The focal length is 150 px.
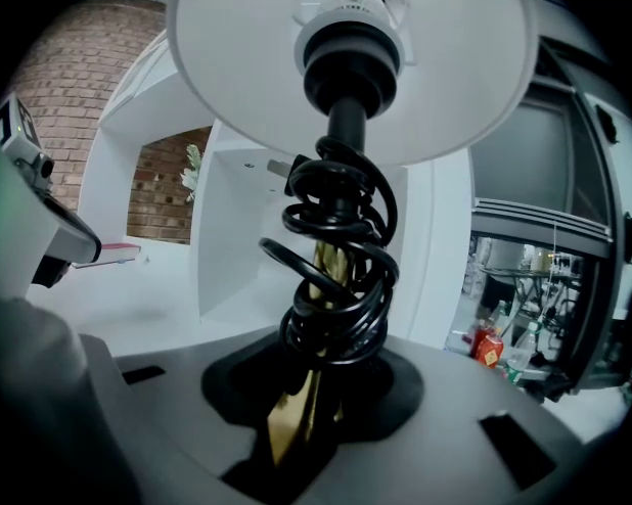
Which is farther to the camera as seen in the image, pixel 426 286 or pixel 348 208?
pixel 426 286

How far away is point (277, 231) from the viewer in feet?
1.288

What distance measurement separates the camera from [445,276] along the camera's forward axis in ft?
0.992

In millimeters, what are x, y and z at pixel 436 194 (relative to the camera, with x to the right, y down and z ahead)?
(282, -136, 298)

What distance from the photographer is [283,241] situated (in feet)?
1.297

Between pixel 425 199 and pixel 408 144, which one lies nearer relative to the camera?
pixel 408 144

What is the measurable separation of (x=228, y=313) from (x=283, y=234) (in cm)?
23.2

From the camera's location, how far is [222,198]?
0.205m

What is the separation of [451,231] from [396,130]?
12.25 inches

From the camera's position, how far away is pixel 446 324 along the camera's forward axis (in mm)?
302

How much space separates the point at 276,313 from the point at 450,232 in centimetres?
41.1

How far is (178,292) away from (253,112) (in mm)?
350

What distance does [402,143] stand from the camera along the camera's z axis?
0.368 feet

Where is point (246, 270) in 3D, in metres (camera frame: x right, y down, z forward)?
(-0.153, 0.040, 0.325)

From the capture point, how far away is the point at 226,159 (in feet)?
0.605

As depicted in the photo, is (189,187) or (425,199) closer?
(189,187)

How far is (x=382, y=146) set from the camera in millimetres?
120

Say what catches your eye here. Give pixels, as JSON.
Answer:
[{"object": "gold stem", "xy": [314, 397]}]
